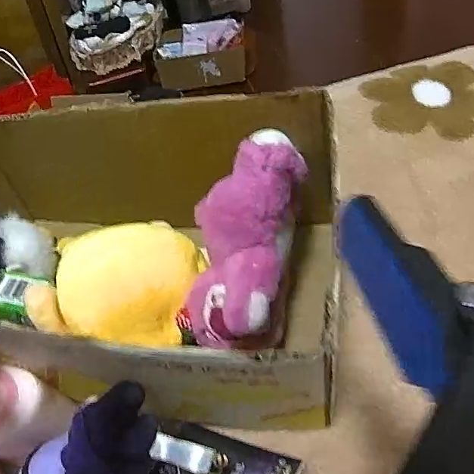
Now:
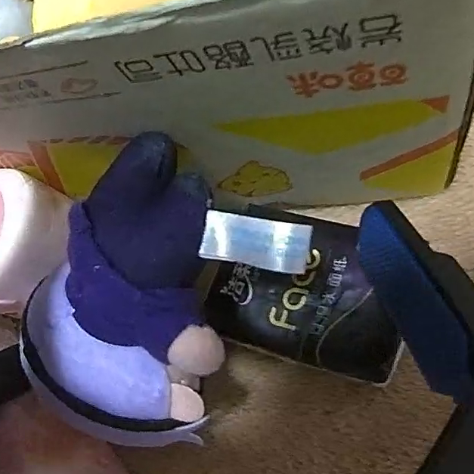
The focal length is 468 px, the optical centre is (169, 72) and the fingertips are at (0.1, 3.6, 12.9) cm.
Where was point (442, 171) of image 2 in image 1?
[318, 419]
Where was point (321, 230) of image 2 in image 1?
[228, 446]
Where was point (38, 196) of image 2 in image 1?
[44, 394]
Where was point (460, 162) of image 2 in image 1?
[335, 412]
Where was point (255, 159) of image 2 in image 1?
[192, 402]
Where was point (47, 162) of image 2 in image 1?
[54, 373]
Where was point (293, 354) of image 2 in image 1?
out of view
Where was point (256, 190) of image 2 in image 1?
[191, 414]
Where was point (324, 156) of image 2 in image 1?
[235, 405]
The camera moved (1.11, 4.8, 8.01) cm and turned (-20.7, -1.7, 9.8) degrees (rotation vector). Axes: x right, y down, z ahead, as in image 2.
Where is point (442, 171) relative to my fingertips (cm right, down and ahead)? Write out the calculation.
In image 1: (318, 419)
Lens distortion: too large to triangulate
Depth ~ 12.0 cm
Right of the camera ~ 8.1 cm
Down from the camera ~ 3.0 cm
Offset = (right, down, depth) - fingertips = (8.1, 3.0, 12.0) - (0.1, 3.6, 12.9) = (8.0, -0.6, -0.9) cm
Would closing now pinch that exact spot? no
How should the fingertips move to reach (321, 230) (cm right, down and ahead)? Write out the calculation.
In image 1: (228, 446)
Lens distortion: too large to triangulate
Depth ~ 13.4 cm
Right of the camera ~ 4.7 cm
Down from the camera ~ 4.9 cm
Offset = (right, down, depth) - fingertips = (4.7, 4.9, 13.4) - (0.1, 3.6, 12.9) = (4.6, 1.3, 0.5) cm
Would closing now pinch that exact spot? maybe
